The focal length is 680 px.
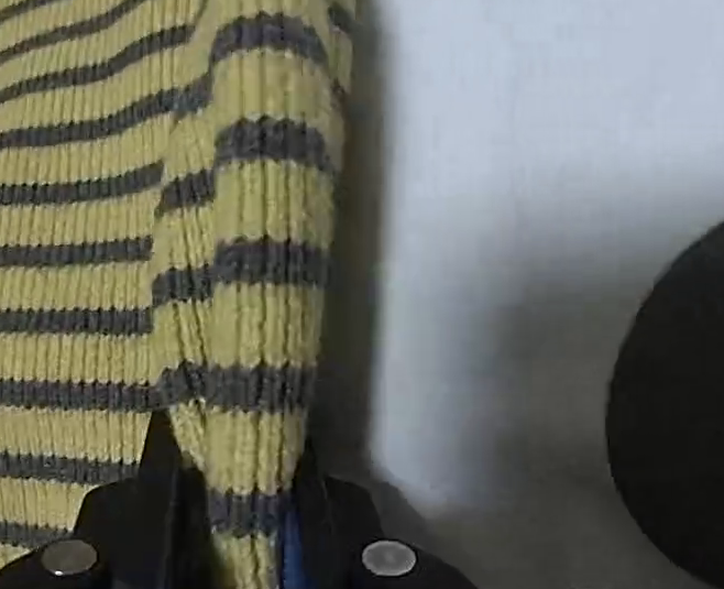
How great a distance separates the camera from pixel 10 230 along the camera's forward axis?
143 mm

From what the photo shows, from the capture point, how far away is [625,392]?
0.339 feet

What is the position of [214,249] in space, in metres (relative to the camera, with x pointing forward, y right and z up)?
(0.102, -0.023, 0.007)

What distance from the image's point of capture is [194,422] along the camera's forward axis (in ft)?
0.335

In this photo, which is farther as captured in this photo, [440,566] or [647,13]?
[647,13]

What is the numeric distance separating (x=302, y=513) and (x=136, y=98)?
0.315 feet

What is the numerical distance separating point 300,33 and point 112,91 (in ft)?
0.188

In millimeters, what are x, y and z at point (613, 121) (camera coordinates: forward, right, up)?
(113, 46, 30)

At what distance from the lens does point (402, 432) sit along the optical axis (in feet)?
0.385

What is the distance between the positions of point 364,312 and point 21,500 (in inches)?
3.24

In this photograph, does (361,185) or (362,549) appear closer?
(362,549)

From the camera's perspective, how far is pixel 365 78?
13.3 cm

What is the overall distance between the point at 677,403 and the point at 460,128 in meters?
0.063

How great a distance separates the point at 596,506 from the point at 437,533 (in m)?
0.028

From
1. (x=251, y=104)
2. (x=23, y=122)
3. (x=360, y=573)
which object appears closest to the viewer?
(x=360, y=573)

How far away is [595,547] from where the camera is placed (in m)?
0.103

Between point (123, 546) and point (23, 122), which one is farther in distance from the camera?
point (23, 122)

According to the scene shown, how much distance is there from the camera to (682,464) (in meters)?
0.098

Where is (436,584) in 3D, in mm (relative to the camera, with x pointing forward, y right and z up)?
(77, 10, -35)

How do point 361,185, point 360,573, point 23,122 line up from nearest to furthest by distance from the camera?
1. point 360,573
2. point 361,185
3. point 23,122

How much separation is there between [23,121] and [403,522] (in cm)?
13.0

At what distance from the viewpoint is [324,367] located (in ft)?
0.409

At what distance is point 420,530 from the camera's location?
114mm
